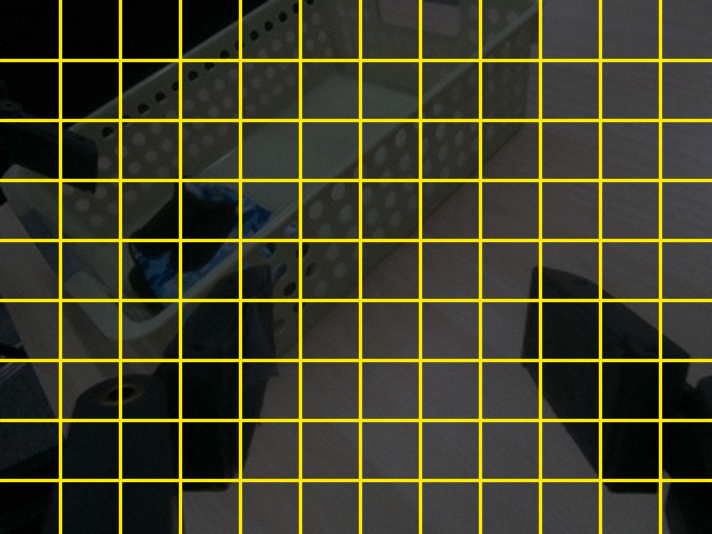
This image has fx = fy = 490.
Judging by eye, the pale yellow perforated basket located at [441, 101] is 0.250m from the camera.
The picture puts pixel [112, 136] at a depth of 0.346m.
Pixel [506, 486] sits 0.196m from the camera.
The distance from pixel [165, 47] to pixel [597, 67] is 0.962m.
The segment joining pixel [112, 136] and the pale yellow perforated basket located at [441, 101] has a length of 0.240m.
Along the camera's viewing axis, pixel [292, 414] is 0.241m out.
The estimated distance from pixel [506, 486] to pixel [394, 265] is 0.131m.
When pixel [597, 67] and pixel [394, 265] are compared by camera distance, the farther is pixel [597, 67].
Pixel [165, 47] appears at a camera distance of 1.038m.
